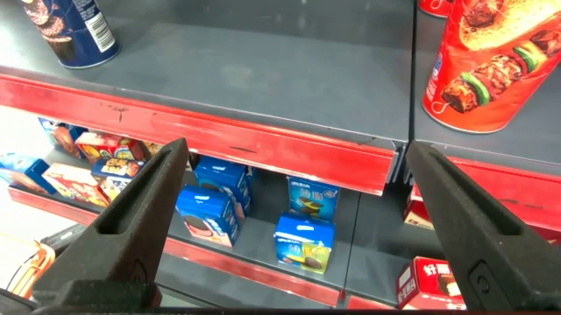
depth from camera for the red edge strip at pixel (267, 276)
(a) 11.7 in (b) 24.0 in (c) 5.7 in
(b) 24.0 in
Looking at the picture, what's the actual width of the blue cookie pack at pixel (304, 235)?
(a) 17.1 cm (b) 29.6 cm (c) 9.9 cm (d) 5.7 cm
(c) 9.9 cm
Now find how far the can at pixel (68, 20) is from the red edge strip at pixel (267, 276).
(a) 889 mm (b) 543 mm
(b) 543 mm
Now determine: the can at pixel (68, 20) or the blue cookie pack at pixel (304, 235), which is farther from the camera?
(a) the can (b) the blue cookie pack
(b) the blue cookie pack
